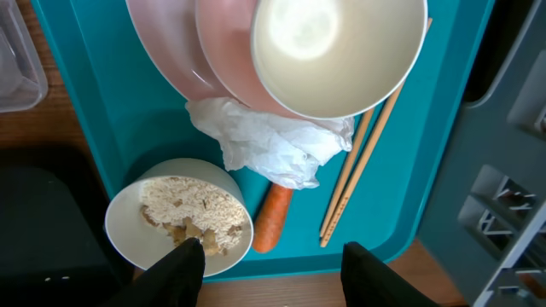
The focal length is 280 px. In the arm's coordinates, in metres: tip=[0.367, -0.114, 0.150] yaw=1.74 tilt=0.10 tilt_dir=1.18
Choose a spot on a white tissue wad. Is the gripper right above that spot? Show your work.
White tissue wad: at (274, 144)
Where the gripper would land: (260, 137)
Gap right in the image: about 0.009 m
Gap up in the image: about -0.008 m
Image right, in the arm's axes = (cos(yaw), sin(yaw)) = (cos(1.74), sin(1.74)) = (-0.168, 0.986)
Image up, in the arm's axes = (-sin(yaw), cos(yaw)) = (-0.986, -0.168)
Move = gap right * image right + gap up * image up = 0.009 * (-0.168, 0.986) + (-0.008) * (-0.986, -0.168) = (0.006, 0.010) m
Goal = tip + move = (0.367, -0.114) + (0.006, 0.010) = (0.373, -0.104) m
Distance to move = sqrt(0.006^2 + 0.010^2) = 0.012 m
Lined up (within 0.02 m)? 0.012 < 0.02, so yes
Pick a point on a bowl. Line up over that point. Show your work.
Bowl: at (141, 243)
Where the gripper would land: (260, 137)
Gap right in the image: about -0.111 m
Gap up in the image: about -0.122 m
Image right, in the arm's axes = (cos(yaw), sin(yaw)) = (cos(1.74), sin(1.74)) = (-0.168, 0.986)
Image up, in the arm's axes = (-sin(yaw), cos(yaw)) = (-0.986, -0.168)
Move = gap right * image right + gap up * image up = -0.111 * (-0.168, 0.986) + (-0.122) * (-0.986, -0.168) = (0.139, -0.089) m
Goal = tip + move = (0.367, -0.114) + (0.139, -0.089) = (0.506, -0.203) m
Distance to move = sqrt(0.139^2 + (-0.089)^2) = 0.165 m
Lined up already (within 0.02 m)? 0.165 >= 0.02, so no
